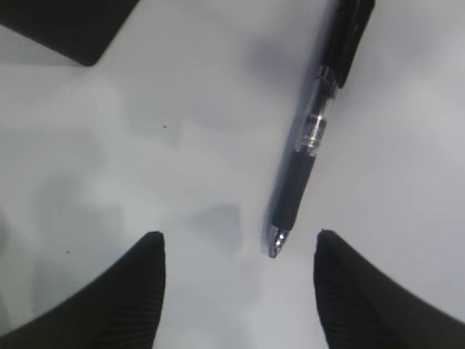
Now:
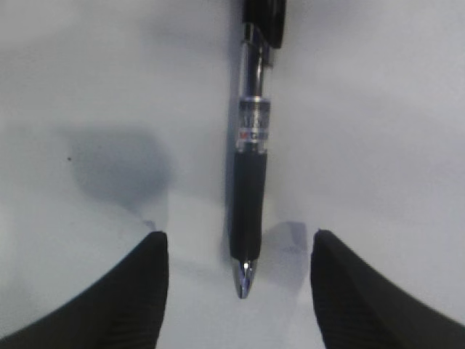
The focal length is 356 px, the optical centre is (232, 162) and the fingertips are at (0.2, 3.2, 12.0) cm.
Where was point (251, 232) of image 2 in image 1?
[291, 209]
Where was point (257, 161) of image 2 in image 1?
[308, 160]
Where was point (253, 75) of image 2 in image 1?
[321, 101]
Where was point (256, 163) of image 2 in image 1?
[307, 162]
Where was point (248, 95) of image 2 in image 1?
[314, 113]
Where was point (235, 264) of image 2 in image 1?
[273, 230]
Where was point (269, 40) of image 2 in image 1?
[337, 80]
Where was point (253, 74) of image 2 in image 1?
[320, 100]
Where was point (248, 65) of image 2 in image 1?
[318, 92]
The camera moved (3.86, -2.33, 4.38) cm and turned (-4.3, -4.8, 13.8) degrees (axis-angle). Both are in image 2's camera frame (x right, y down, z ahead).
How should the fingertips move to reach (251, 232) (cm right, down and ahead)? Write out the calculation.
In image 1: (291, 209)
Lens distortion: small
Corrected for the turn = (291, 209) rotated by (4.3, 4.8, -13.8) degrees = (328, 164)
Shift in x = 328 − 251 = 77 px
Pixels from centre = 328 − 232 = 96 px
Depth = (focal length × move right − pixels from centre × move ahead) / shift = (356 × 3.86 − 96 × 4.38) / 77 = (1374.16 − 420.48) / 77 = 953.68 / 77 = 12.4 cm
Right of the camera = (x − centre x) × depth / focal length = (251 − 232) × 12.4 / 356 = 0.7 cm
Down from the camera = (y − centre y) × depth / focal length = (232 − 162) × 12.4 / 356 = 2.4 cm
From the fingertips = (right, down, depth) − fingertips = (0.7, 2.4, 12.4) − (0.2, 3.2, 12.0) = (0.5, -0.8, 0.4) cm
Would closing now pinch that exact spot? maybe
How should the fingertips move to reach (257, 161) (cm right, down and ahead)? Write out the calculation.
In image 1: (308, 160)
Lens distortion: small
Corrected for the turn = (308, 160) rotated by (4.3, 4.8, -13.8) degrees = (334, 111)
Shift in x = 334 − 257 = 77 px
Pixels from centre = 334 − 232 = 102 px
Depth = (focal length × move right − pixels from centre × move ahead) / shift = (356 × 3.86 − 102 × 4.38) / 77 = (1374.16 − 446.76) / 77 = 927.4 / 77 = 12.0 cm
Right of the camera = (x − centre x) × depth / focal length = (257 − 232) × 12.0 / 356 = 0.8 cm
Down from the camera = (y − centre y) × depth / focal length = (161 − 162) × 12.0 / 356 = 0.0 cm
From the fingertips = (right, down, depth) − fingertips = (0.8, 0.0, 12.0) − (0.2, 3.2, 12.0) = (0.6, -3.2, 0.0) cm
Would closing now pinch that exact spot? no
